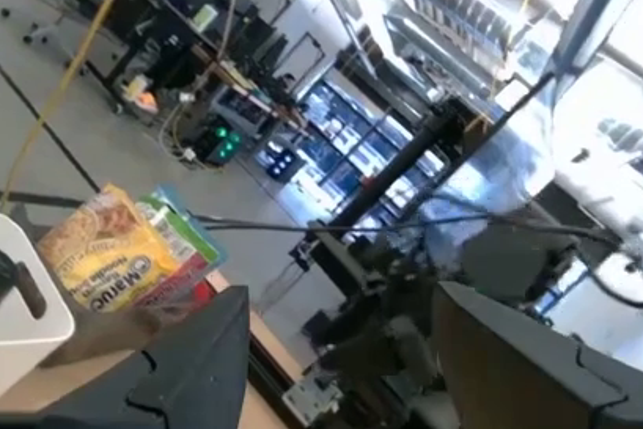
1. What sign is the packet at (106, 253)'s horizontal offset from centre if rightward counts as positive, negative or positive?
negative
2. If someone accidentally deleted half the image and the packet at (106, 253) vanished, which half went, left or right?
left
